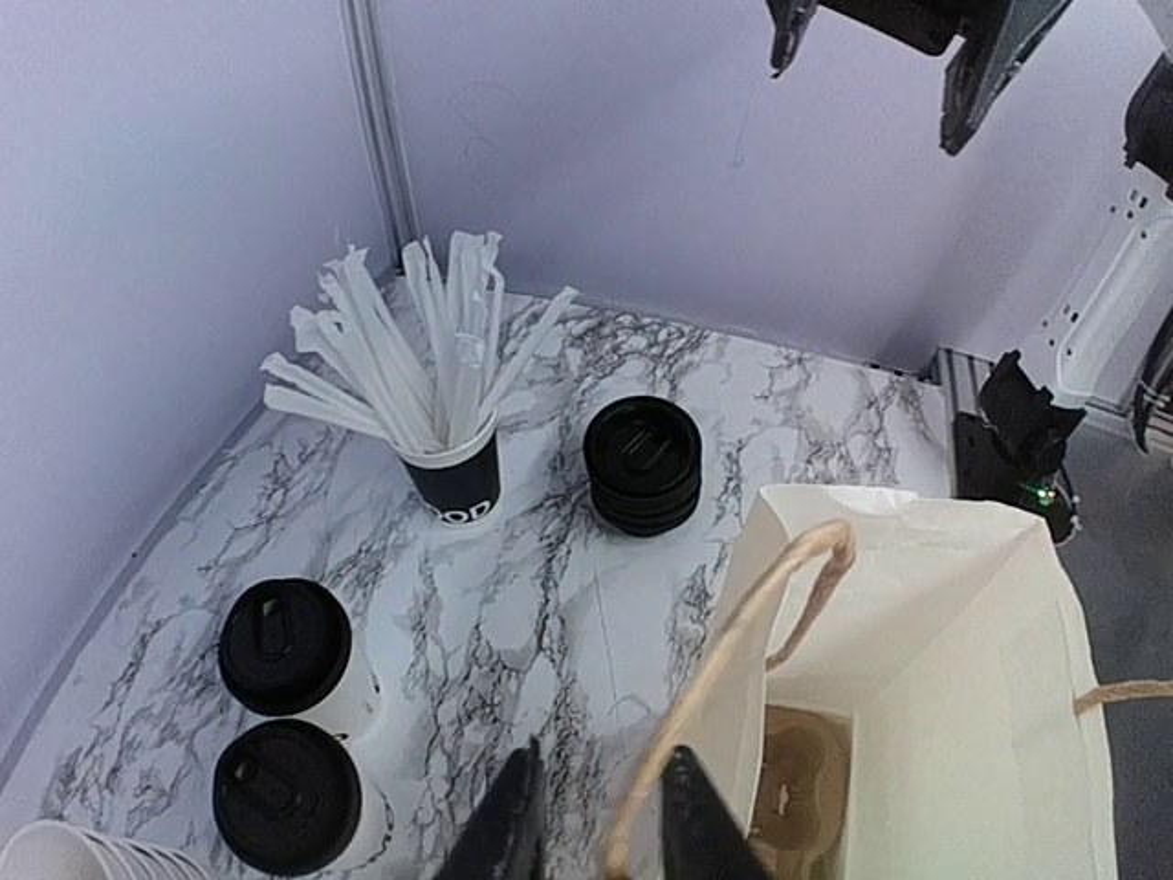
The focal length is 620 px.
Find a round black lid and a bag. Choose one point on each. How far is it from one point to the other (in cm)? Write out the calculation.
Round black lid: at (642, 448), depth ≈ 48.5 cm
Bag: at (946, 649), depth ≈ 23.2 cm
Offset across the image ≈ 14.8 cm
Depth offset = 48.5 - 23.2 = 25.3 cm
Distance = √(offset across the image² + depth offset²) = √(14.8² + 25.3²) = 29.3 cm
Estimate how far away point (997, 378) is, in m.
0.444
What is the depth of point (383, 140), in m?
0.698
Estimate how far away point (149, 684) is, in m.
0.402
